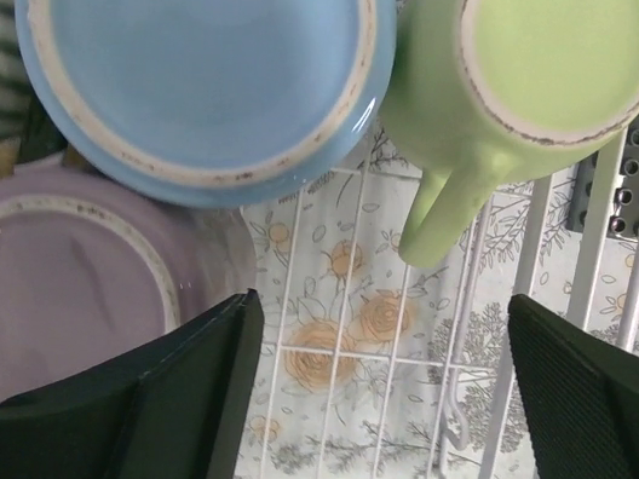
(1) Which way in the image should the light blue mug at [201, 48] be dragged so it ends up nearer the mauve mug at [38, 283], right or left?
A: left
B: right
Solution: A
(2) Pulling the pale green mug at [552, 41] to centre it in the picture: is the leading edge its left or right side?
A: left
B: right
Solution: A
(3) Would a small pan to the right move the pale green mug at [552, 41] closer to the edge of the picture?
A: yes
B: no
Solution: B
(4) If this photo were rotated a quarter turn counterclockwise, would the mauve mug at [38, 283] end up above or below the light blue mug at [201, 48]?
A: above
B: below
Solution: B
